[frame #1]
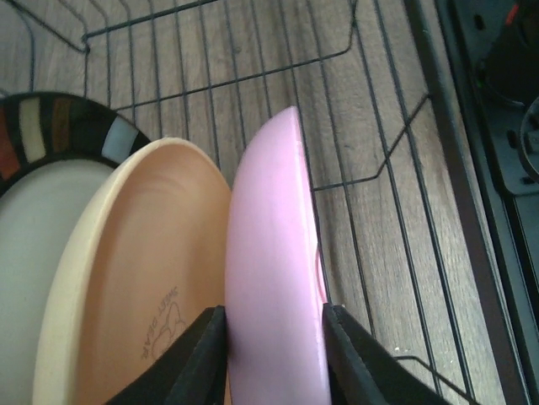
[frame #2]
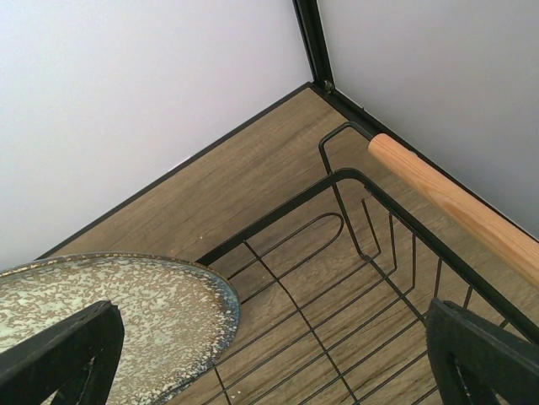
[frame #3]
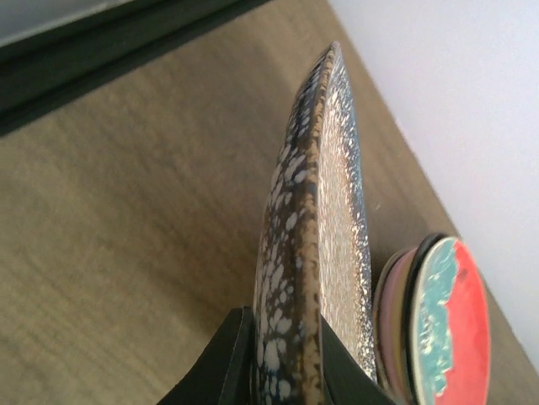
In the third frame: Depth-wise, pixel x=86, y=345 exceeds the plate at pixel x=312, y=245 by 12.8 centimeters.
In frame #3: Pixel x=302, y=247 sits 6.7 centimeters from the camera.
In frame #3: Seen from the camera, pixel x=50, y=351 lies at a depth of 18.4 centimeters.
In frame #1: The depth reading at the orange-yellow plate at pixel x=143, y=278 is 15.3 centimeters.
